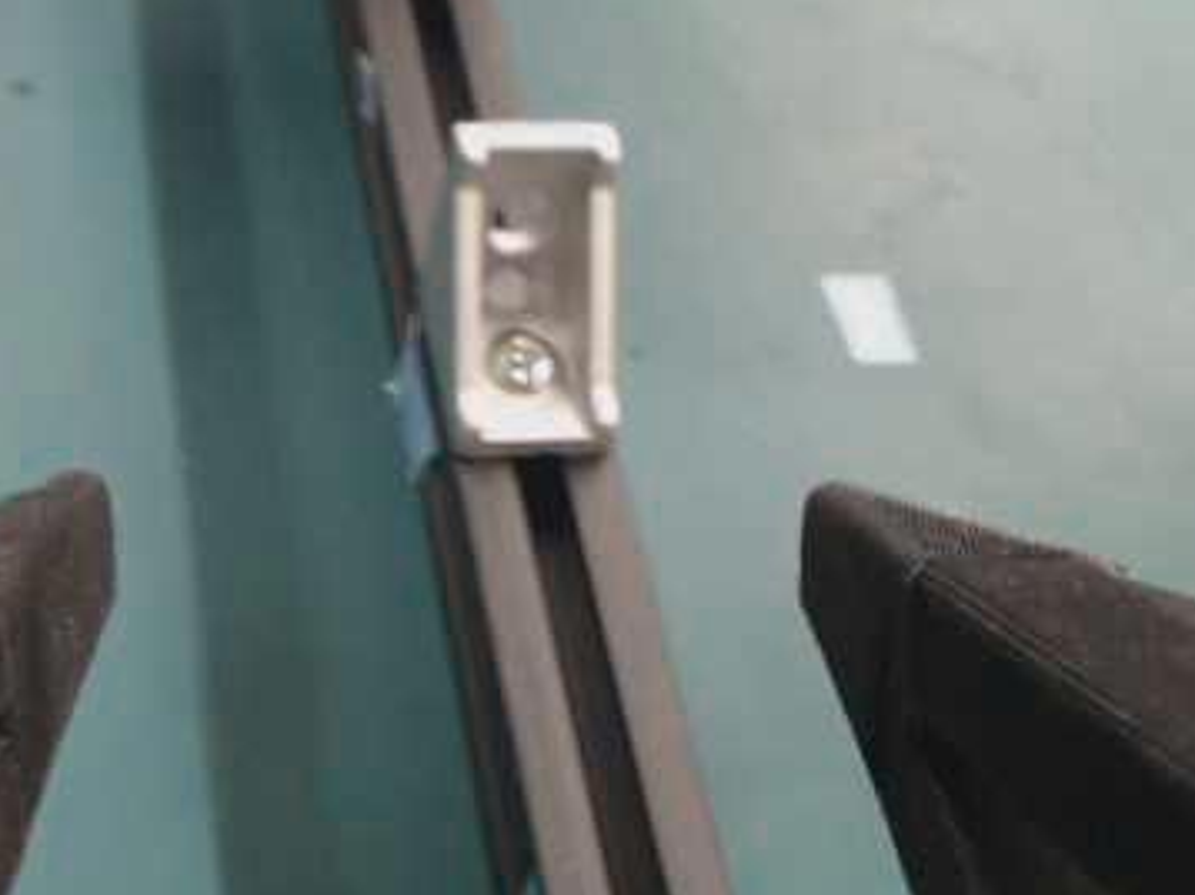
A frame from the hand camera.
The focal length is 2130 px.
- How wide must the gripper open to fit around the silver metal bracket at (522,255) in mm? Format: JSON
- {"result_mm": 22}
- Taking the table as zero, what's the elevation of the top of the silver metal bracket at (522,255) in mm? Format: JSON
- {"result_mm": 63}
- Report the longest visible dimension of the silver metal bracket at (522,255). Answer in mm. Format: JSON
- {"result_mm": 38}
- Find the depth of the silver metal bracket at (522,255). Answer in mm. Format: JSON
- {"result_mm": 254}
